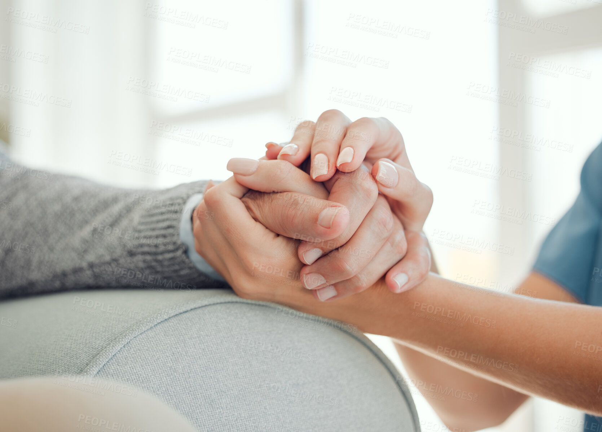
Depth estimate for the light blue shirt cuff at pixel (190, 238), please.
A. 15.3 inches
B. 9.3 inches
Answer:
A
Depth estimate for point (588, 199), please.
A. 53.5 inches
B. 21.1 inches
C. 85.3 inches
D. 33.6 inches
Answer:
B
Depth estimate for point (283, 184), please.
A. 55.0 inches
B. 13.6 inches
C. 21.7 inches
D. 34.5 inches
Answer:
B
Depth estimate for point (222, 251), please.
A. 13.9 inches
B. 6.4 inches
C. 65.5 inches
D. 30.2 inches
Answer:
A
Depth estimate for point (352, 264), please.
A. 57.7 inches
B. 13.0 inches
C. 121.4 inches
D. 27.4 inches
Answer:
B
